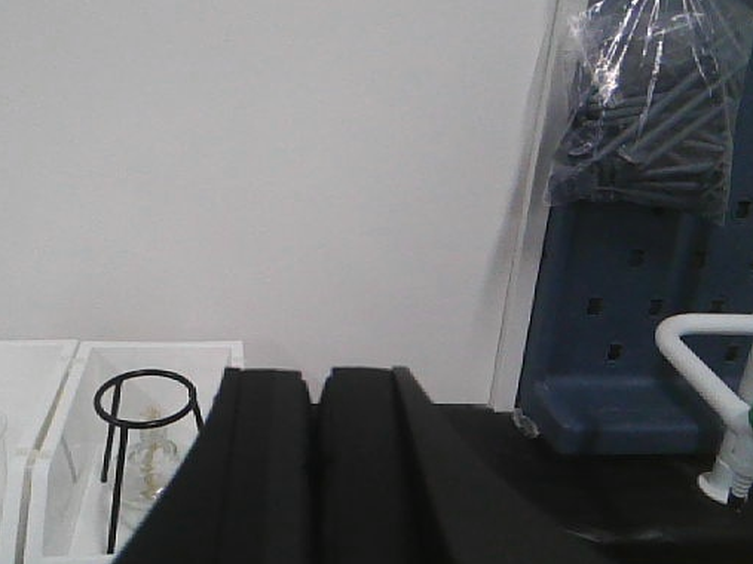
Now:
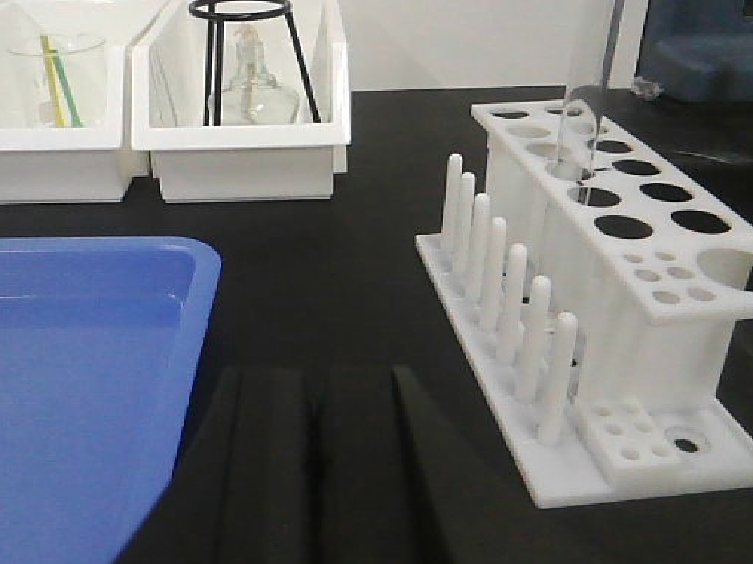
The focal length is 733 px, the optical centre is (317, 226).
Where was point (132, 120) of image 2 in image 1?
[26, 550]
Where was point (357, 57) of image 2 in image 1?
hidden
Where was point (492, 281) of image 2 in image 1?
out of view
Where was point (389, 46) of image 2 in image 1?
[293, 367]
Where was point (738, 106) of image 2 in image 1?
[606, 455]
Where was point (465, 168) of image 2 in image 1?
hidden
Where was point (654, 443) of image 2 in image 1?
out of view
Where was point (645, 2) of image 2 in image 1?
[524, 342]
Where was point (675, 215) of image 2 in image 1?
out of view
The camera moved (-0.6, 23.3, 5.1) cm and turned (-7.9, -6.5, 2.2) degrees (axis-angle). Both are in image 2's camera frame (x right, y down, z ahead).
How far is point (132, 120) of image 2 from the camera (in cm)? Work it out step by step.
Same point in image 1: (26, 550)
Lens distortion: small
Corrected for the turn = (26, 550) rotated by (7.9, 6.5, -2.2) degrees = (140, 435)
Shift in y = 435 - 120 = 315 px
Pixels from centre = 435 - 226 = 209 px
Depth = (focal length · move down - pixels from centre · move ahead) / shift = (733 · 23.3 - 209 · 5.1) / 315 = (17078.9 - 1065.9) / 315 = 16013 / 315 = 50.8 cm
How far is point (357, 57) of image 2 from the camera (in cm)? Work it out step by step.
Same point in image 1: hidden, so can't triangulate
Depth ≈ 78.1 cm
